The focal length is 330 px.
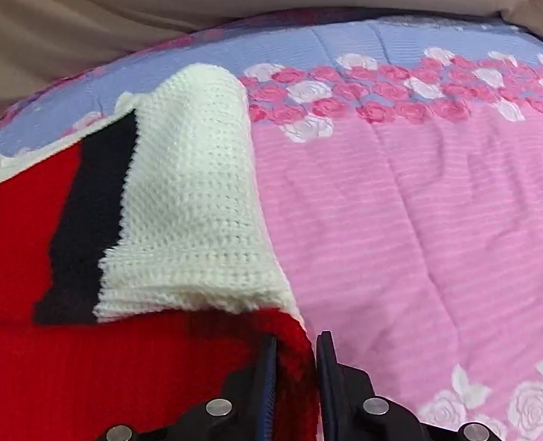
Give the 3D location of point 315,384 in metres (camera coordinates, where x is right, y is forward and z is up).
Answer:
(0.015, 0.104, -0.057)

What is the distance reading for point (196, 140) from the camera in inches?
6.92

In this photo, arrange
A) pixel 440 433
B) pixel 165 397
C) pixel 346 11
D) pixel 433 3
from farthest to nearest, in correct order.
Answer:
1. pixel 346 11
2. pixel 433 3
3. pixel 165 397
4. pixel 440 433

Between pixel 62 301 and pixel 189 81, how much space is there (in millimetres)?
157

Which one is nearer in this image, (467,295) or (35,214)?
(467,295)

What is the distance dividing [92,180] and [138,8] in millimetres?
363

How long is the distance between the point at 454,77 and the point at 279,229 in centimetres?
24.8

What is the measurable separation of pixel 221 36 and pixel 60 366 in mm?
453

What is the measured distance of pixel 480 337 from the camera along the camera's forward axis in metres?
0.12

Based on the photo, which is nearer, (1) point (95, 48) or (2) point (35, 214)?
(2) point (35, 214)

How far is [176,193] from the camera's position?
0.16m

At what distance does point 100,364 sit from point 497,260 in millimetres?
204

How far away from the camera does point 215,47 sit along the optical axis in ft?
1.21

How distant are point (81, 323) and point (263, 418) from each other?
0.12 m

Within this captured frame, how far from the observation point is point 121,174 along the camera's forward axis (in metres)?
0.19

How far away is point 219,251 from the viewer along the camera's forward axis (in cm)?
13.5

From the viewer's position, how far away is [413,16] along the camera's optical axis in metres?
0.39

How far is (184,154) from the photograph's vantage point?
17.0 cm

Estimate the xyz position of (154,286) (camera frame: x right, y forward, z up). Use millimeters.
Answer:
(-51, 133, -27)

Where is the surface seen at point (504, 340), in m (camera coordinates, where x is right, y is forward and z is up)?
(0.107, 0.115, -0.052)

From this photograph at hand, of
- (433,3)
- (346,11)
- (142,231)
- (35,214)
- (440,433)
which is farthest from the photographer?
(346,11)

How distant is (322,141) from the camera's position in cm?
21.8
